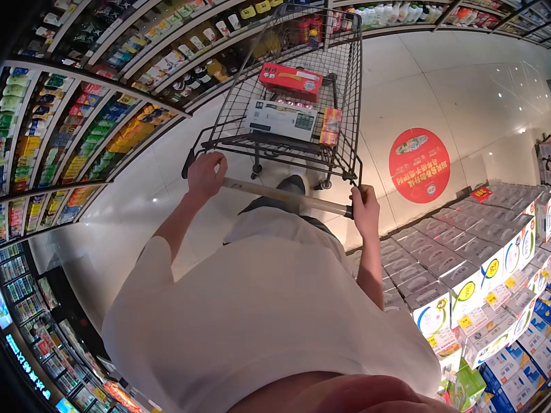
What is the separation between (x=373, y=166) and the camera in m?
1.35

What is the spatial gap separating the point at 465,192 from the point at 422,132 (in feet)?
2.02

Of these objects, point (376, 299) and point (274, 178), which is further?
point (274, 178)

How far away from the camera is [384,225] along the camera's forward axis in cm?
143.7

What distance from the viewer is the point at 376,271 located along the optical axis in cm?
45.7

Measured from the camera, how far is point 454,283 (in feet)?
1.92

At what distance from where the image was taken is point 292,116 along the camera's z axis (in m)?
0.78

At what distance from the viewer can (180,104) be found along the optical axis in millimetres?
1265

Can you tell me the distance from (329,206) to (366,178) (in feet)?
3.32

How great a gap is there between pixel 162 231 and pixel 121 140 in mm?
1343

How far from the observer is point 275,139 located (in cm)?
77.7

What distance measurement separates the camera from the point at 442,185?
1.25 metres

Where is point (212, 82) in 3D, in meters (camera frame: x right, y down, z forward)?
(-0.451, -0.846, 1.234)

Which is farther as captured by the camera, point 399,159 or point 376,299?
point 399,159

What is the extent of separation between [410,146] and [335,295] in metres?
1.44

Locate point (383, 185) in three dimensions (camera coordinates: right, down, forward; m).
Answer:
(0.753, -0.150, 1.358)

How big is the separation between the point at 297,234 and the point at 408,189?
121.6cm

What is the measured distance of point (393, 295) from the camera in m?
0.77

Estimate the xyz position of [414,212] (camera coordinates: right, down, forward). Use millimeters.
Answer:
(1023, 41, 1329)

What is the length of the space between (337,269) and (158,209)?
166.6cm
